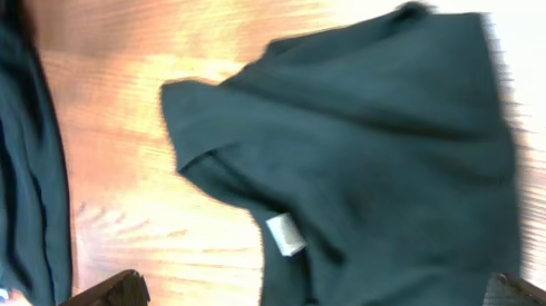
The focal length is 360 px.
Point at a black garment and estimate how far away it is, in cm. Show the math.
Location: (349, 137)
Edge pixels: (257, 219), (514, 150)
Apparent size = √((514 − 257)² + (219 − 150)²) = 266 px
True size ≈ 16.9 cm
Depth = focal length × true size ÷ apparent size = 360 × 16.9 ÷ 266 = 22.9 cm
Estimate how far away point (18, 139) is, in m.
0.397
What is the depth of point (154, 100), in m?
0.336
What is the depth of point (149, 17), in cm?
31.8
